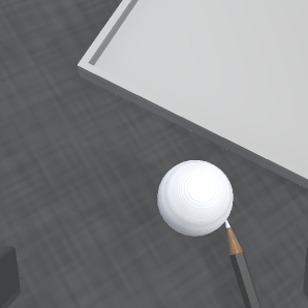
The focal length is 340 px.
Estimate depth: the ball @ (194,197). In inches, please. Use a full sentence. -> Measured from the camera, the ball @ (194,197) is 6.5 in away.
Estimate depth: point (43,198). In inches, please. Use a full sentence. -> Measured from the camera, point (43,198) is 8.0 in away.
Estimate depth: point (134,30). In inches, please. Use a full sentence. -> Measured from the camera, point (134,30) is 9.6 in away.
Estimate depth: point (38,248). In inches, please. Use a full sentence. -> Measured from the camera, point (38,248) is 7.6 in away.
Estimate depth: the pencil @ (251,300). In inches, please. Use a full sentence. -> Measured from the camera, the pencil @ (251,300) is 7.0 in away.
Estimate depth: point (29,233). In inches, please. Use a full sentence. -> Measured from the camera, point (29,233) is 7.7 in away.
